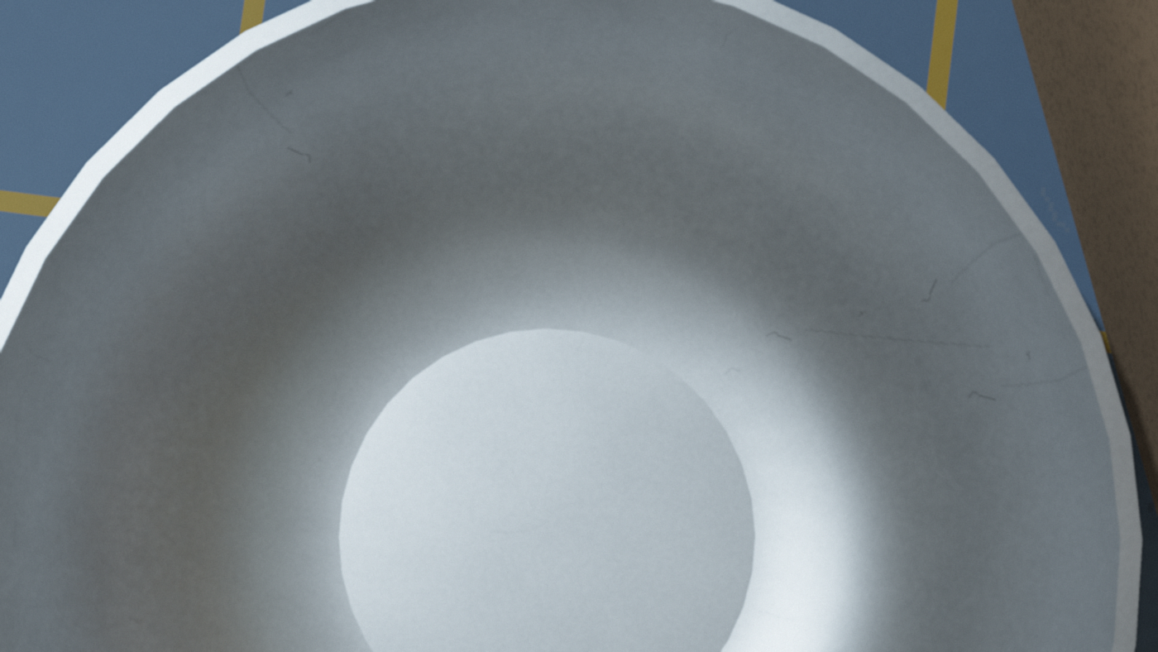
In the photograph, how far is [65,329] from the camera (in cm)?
31.5

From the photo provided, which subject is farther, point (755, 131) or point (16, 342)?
point (755, 131)

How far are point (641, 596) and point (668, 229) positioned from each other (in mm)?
59

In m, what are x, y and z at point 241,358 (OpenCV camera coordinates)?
(-0.053, 0.005, 0.340)

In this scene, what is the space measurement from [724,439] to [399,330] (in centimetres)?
5.5

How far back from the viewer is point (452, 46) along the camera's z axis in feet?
1.06

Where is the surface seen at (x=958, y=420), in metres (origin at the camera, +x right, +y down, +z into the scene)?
(0.058, 0.015, 0.330)

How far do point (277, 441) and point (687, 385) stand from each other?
0.07m

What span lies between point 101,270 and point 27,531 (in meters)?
0.04

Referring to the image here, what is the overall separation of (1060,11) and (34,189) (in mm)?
166

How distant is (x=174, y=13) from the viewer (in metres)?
0.35

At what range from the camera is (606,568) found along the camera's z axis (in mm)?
344

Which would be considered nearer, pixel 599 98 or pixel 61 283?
pixel 61 283

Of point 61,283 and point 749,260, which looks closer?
point 61,283

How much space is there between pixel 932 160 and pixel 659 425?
6.5cm

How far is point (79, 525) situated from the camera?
0.32 meters

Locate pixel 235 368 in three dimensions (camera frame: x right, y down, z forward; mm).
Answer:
(-54, 7, 339)

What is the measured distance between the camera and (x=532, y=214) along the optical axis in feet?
1.13

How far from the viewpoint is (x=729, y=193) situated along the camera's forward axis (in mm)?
337

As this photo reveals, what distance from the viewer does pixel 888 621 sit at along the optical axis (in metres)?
0.34

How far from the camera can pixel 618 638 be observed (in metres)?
0.34
